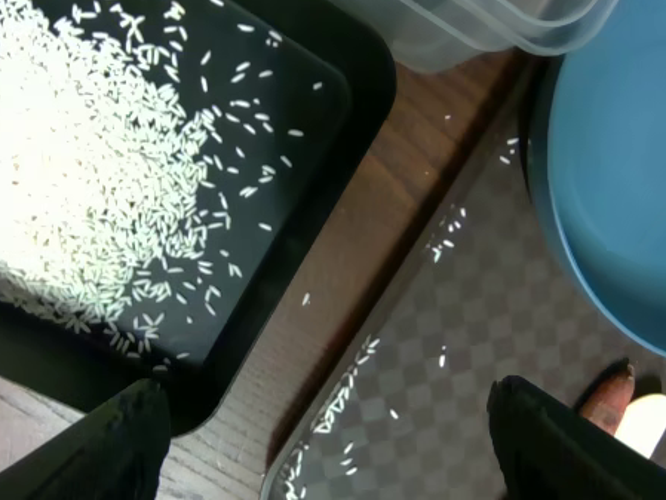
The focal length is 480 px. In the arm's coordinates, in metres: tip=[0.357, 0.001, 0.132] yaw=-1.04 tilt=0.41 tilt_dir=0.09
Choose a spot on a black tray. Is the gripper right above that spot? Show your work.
Black tray: pixel (330, 54)
Where the gripper would land: (274, 291)
Offset right in the picture ≈ 0.026 m
Offset up in the picture ≈ 0.104 m
Picture right, in the arm's axes = (cos(yaw), sin(yaw)) = (cos(-1.04), sin(-1.04)) = (0.506, -0.862)
Picture up, in the arm's axes = (-sin(yaw), cos(yaw)) = (0.862, 0.506)
Move = offset right × picture right + offset up × picture up = 0.026 × (0.506, -0.862) + 0.104 × (0.862, 0.506) = (0.103, 0.030) m
Target = tip + move = (0.357, 0.001) + (0.103, 0.030) = (0.460, 0.031) m
Length of the move = √(0.103² + 0.030²) = 0.107 m
Lined up (within 0.02 m)? 0.107 ≥ 0.02, so no
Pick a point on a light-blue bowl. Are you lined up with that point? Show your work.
Light-blue bowl: pixel (663, 189)
Where the gripper would land: (274, 291)
Offset right in the picture ≈ 0.211 m
Offset up in the picture ≈ 0.045 m
Picture right, in the arm's axes = (cos(yaw), sin(yaw)) = (cos(-1.04), sin(-1.04)) = (0.506, -0.862)
Picture up, in the arm's axes = (-sin(yaw), cos(yaw)) = (0.862, 0.506)
Move = offset right × picture right + offset up × picture up = 0.211 × (0.506, -0.862) + 0.045 × (0.862, 0.506) = (0.146, -0.159) m
Target = tip + move = (0.357, 0.001) + (0.146, -0.159) = (0.503, -0.158) m
Length of the move = √(0.146² + (-0.159)²) = 0.216 m
Lined up (within 0.02 m)? 0.216 ≥ 0.02, so no
